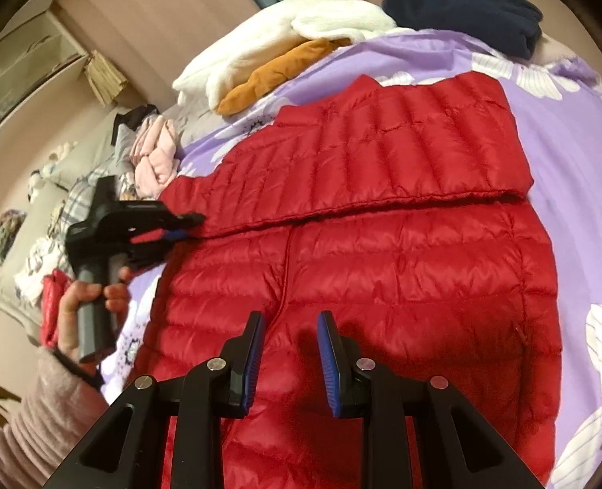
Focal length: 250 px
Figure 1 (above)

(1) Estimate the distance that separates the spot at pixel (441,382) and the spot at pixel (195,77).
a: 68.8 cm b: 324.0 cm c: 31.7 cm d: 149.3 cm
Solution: a
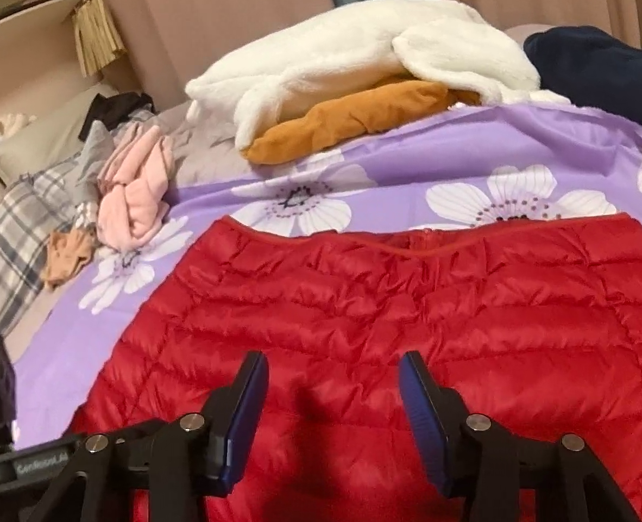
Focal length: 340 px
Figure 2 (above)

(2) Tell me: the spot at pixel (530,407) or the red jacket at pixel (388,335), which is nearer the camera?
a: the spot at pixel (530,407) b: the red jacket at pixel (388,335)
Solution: a
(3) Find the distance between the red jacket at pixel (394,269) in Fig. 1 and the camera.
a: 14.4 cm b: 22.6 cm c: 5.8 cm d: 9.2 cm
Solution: a
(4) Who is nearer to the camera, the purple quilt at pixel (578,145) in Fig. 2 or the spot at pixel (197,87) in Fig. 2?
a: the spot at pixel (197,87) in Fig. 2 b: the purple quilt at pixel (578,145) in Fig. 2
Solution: b
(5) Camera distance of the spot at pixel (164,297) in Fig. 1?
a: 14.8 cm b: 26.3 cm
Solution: b
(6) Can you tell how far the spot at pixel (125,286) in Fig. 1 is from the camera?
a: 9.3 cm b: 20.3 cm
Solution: b
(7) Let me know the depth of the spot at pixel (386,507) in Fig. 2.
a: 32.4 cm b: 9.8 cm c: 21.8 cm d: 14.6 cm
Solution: b
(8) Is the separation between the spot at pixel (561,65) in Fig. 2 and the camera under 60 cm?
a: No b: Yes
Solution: b
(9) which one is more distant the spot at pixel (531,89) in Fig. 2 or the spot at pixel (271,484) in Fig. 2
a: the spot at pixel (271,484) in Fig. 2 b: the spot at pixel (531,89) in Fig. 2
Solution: b
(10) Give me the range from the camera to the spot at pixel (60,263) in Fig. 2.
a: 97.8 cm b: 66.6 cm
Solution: b
